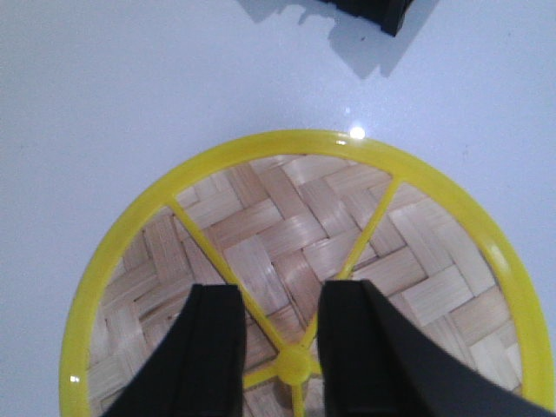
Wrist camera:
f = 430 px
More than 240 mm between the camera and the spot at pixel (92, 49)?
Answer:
Yes
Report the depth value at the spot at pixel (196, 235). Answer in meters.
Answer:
About 0.201 m
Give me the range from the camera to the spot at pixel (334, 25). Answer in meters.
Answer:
About 0.413 m
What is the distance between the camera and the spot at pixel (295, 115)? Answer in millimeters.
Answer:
About 390 mm
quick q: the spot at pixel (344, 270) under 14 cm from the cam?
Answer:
No
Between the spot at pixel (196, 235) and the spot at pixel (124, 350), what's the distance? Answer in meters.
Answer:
About 0.059 m
